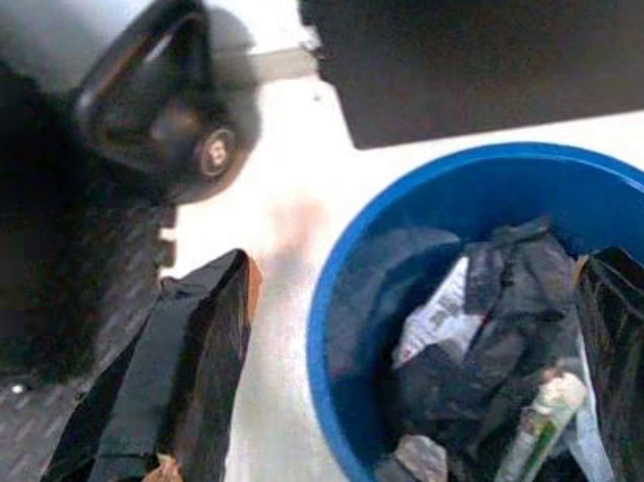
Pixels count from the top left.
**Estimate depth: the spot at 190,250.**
approx. 0.812m

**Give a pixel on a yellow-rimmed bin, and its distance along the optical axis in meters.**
I can't find the yellow-rimmed bin in this picture.

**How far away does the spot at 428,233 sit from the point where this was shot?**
approx. 0.564m

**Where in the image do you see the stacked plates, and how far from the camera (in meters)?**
I can't see the stacked plates here.

